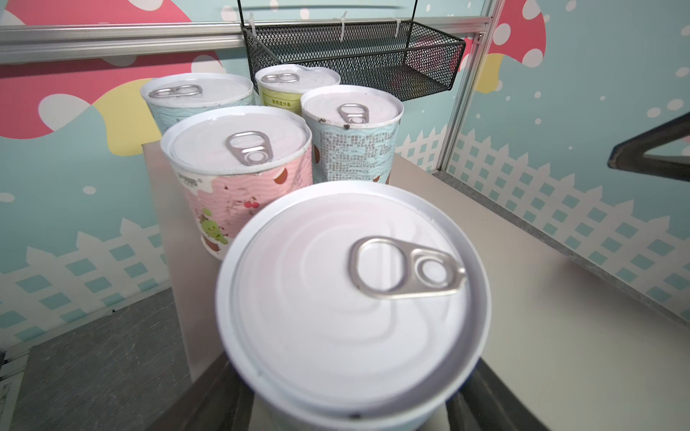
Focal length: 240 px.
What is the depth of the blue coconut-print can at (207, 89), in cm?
17.8
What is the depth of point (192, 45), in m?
0.35
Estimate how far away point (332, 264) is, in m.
0.07
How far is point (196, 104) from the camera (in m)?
0.16
